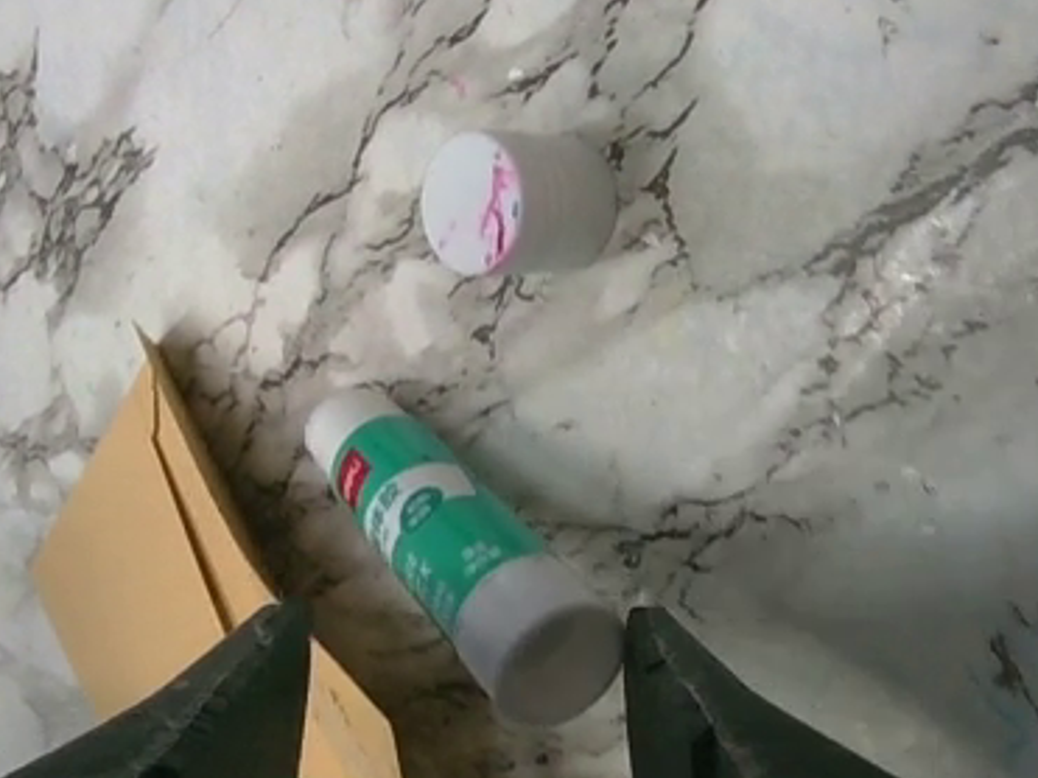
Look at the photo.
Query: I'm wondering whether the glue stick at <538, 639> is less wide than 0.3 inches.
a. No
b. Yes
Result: a
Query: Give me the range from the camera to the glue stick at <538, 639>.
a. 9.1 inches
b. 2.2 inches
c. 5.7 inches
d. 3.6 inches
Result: c
